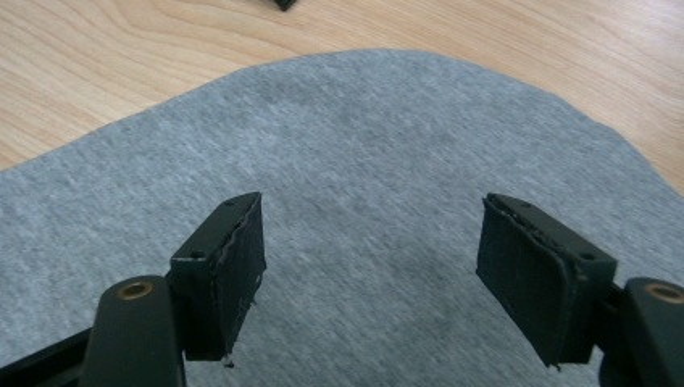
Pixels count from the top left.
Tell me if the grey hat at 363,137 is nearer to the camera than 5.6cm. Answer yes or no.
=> no
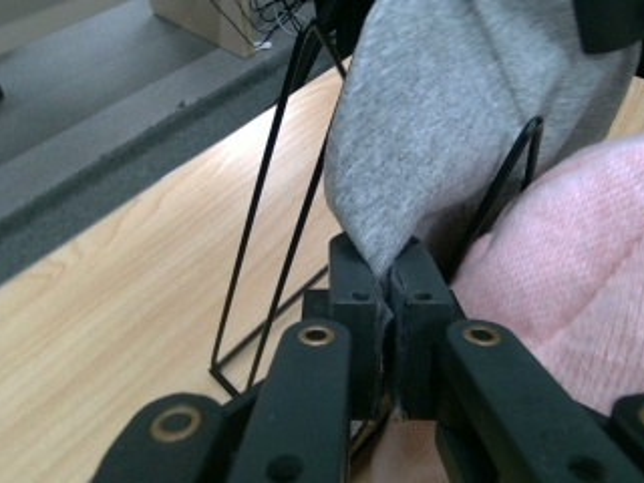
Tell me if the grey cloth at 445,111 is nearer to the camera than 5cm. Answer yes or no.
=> no
